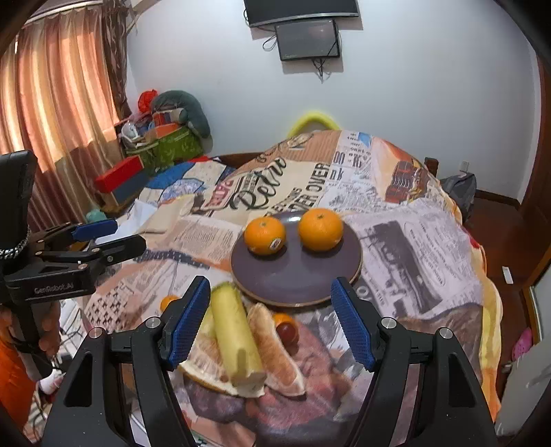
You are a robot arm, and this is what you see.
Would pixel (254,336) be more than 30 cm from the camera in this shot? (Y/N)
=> N.
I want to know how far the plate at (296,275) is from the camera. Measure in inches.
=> 11.5 in.
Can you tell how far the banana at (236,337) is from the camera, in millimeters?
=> 177 mm.
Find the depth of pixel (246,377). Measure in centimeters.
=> 14.8 cm.
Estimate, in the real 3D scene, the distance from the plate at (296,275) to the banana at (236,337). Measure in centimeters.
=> 13.9 cm.
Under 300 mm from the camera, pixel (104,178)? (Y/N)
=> N.
